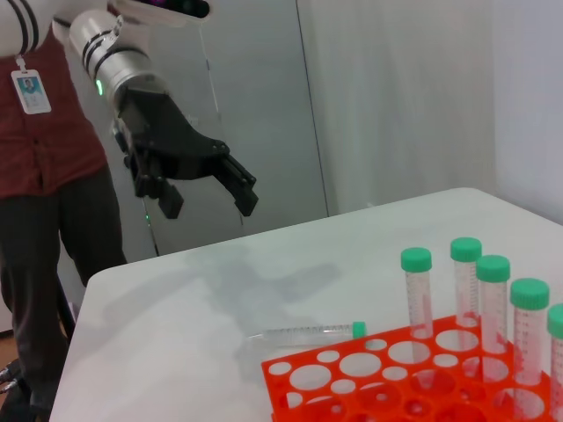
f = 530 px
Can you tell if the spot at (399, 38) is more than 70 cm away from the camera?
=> yep
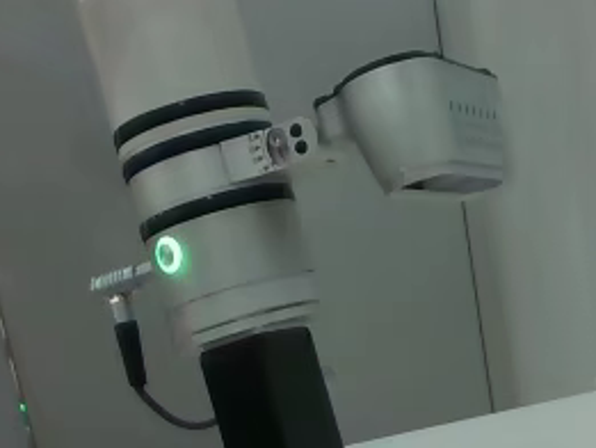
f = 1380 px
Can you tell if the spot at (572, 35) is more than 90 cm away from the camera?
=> yep
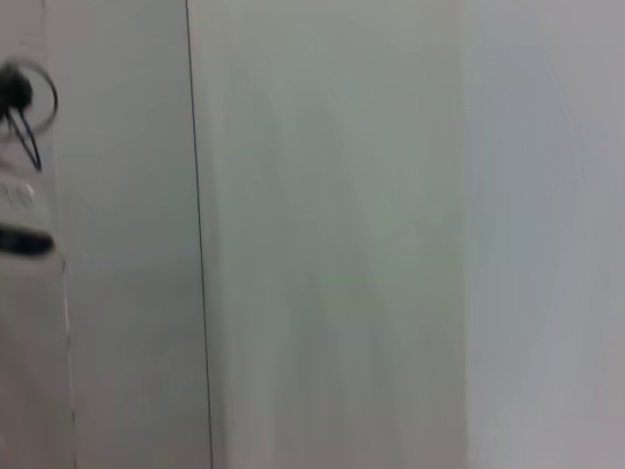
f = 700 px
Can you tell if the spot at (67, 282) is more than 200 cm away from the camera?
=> nope
